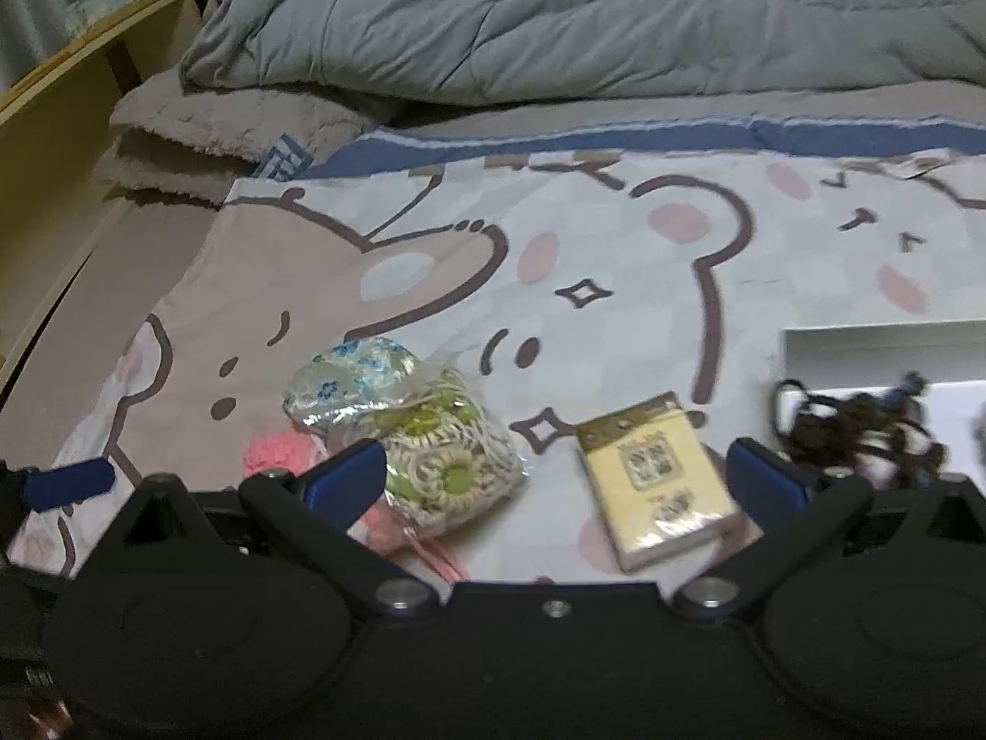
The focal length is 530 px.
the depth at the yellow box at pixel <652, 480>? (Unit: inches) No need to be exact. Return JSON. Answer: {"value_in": 9}
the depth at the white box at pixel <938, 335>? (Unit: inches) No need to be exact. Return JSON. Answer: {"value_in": 9}
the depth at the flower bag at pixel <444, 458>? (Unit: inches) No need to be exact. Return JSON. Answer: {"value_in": 9}
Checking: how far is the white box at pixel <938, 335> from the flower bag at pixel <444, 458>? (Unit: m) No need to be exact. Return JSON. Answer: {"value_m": 0.25}
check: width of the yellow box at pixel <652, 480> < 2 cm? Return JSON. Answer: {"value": false}
